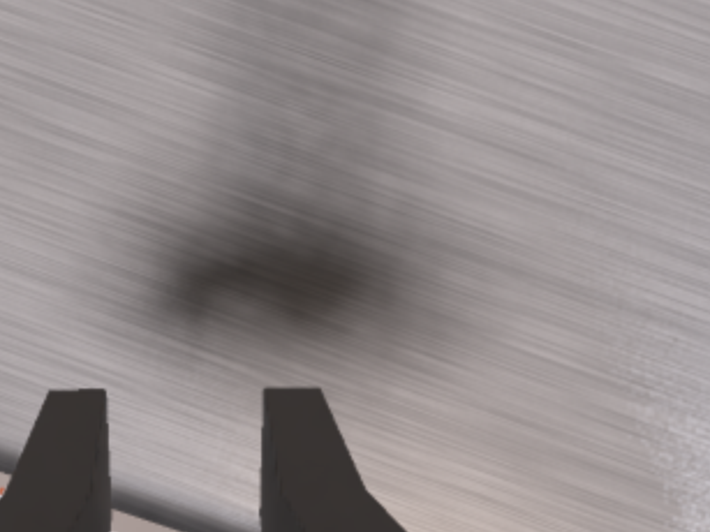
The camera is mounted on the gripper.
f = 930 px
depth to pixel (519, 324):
6.6 inches
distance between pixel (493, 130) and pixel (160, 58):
2.2 inches
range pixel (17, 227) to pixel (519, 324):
3.5 inches
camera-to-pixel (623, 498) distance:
6.9 inches
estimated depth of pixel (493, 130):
6.3 inches
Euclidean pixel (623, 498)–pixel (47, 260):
4.4 inches
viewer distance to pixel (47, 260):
6.3 inches
